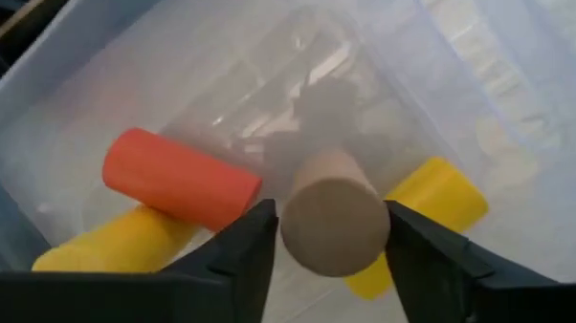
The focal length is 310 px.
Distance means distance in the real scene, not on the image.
I want to know how far the point at (x=148, y=161) is from the point at (x=498, y=164).
154 mm.

how far is it the point at (x=203, y=247) to the point at (x=36, y=226)
157 mm.

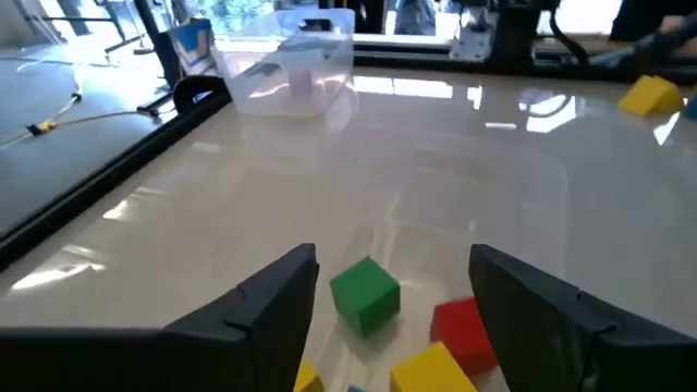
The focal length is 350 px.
I want to know how far the point at (x=645, y=85) is from the point at (x=343, y=359).
436 mm.

how far is it the point at (x=237, y=321) to the point at (x=259, y=41)
528 mm.

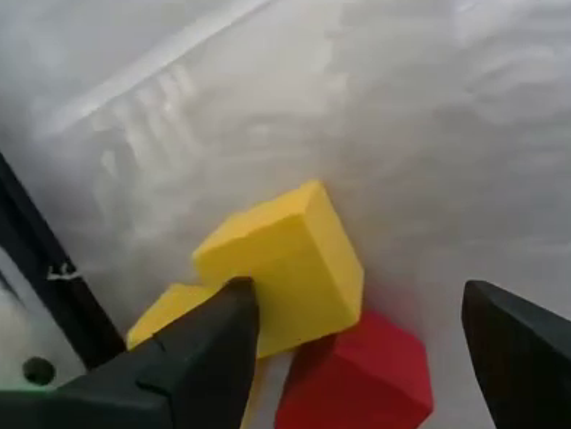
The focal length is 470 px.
I want to know how far the point at (x=87, y=133) is from the point at (x=29, y=125).
18 mm.

how far is it the point at (x=358, y=141) to the point at (x=241, y=301)
57 mm.

